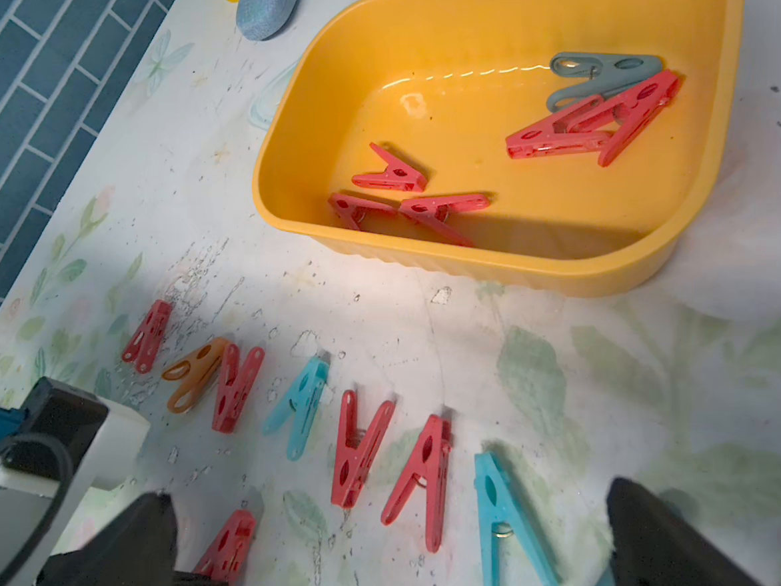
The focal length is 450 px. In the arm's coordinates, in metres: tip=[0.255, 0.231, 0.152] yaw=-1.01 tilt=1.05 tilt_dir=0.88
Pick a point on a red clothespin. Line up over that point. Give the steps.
Red clothespin: at (427, 463)
Going straight down, the gripper lands at: (529, 512)
Offset right in the image ≈ -0.045 m
Offset up in the image ≈ 0.020 m
Image right, in the arm's axes = (cos(yaw), sin(yaw)) = (cos(-1.01), sin(-1.01)) = (0.532, -0.847)
Image up, in the arm's axes = (-sin(yaw), cos(yaw)) = (0.847, 0.532)
Move = offset right × image right + offset up × image up = -0.045 × (0.532, -0.847) + 0.020 × (0.847, 0.532) = (-0.007, 0.049) m
New position = tip + move = (0.255, 0.231) + (-0.007, 0.049) = (0.248, 0.280) m
Distance to move = √((-0.007)² + 0.049²) = 0.049 m
Already lined up (within 0.02 m)? 0.049 ≥ 0.02, so no
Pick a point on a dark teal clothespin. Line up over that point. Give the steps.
Dark teal clothespin: at (498, 503)
Going straight down, the gripper lands at: (529, 512)
Offset right in the image ≈ -0.012 m
Offset up in the image ≈ 0.004 m
Image right, in the arm's axes = (cos(yaw), sin(yaw)) = (cos(-1.01), sin(-1.01)) = (0.532, -0.847)
Image up, in the arm's axes = (-sin(yaw), cos(yaw)) = (0.847, 0.532)
Move = offset right × image right + offset up × image up = -0.012 × (0.532, -0.847) + 0.004 × (0.847, 0.532) = (-0.003, 0.012) m
New position = tip + move = (0.255, 0.231) + (-0.003, 0.012) = (0.252, 0.243) m
Distance to move = √((-0.003)² + 0.012²) = 0.012 m
Already lined up (within 0.02 m)? 0.012 < 0.02, so yes
